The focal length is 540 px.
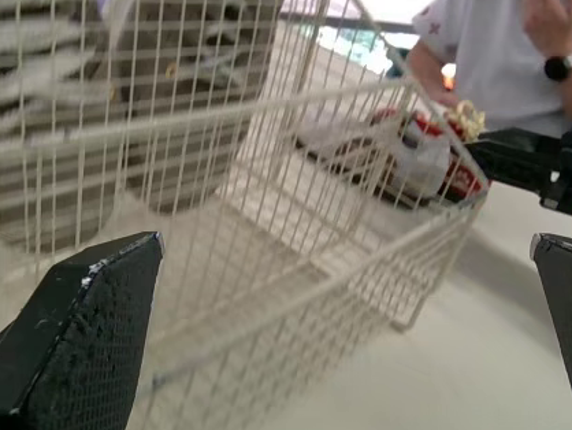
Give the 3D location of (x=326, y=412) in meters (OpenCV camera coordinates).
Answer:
(0.021, 0.100, 0.273)

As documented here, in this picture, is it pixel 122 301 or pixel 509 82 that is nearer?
pixel 122 301

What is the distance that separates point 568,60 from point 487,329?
1.944ft

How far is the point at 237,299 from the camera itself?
33.4 centimetres

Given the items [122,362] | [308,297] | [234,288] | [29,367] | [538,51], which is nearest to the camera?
[29,367]

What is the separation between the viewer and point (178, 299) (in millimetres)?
319

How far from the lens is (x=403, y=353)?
1.066ft

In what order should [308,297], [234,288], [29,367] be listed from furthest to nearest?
1. [234,288]
2. [308,297]
3. [29,367]

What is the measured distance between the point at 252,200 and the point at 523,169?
0.651 feet

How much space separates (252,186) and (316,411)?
19.1cm

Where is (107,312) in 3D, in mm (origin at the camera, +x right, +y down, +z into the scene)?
(-25, 13, 75)

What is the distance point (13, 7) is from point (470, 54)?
834mm

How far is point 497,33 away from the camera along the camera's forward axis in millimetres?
861

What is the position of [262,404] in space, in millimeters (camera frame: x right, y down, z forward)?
(-12, 93, 266)

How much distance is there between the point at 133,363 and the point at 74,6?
0.180 metres

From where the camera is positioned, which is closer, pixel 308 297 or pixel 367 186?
pixel 308 297

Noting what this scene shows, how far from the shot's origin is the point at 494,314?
15.10 inches

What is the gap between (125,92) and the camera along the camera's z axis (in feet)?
0.915

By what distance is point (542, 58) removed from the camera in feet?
2.743

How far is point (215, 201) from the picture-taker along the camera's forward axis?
41.0cm

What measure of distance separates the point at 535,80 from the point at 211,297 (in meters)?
0.732

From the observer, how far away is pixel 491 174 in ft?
1.272

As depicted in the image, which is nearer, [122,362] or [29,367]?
[29,367]
